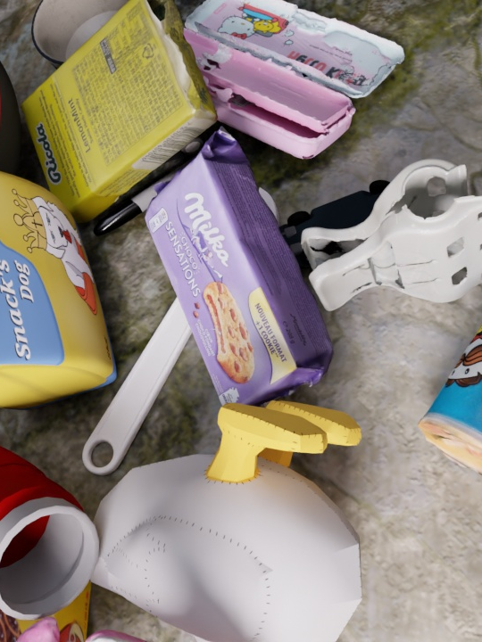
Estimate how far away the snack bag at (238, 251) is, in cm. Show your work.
Edge pixels: (210, 135), (316, 382)
Real span parallel to the image plane ≈ 20.2 cm
Apparent span = √((316 - 210)² + (382 - 135)²) = 269 px
Focal length ≈ 820 px
Distance = focal length · real span / apparent span = 820 · 20.2 / 269 = 61.6 cm
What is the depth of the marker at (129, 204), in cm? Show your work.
Edge pixels: (94, 234), (196, 153)
Real span parallel to the image plane ≈ 11.7 cm
Apparent span = √((196 - 94)² + (234 - 153)²) = 130 px
Distance = focal length · real span / apparent span = 820 · 11.7 / 130 = 73.8 cm
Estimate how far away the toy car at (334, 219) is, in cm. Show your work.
Edge pixels: (297, 259), (387, 180)
Real span parallel to the image plane ≈ 9.5 cm
Apparent span = √((387 - 297)² + (259 - 180)²) = 120 px
Distance = focal length · real span / apparent span = 820 · 9.5 / 120 = 64.9 cm
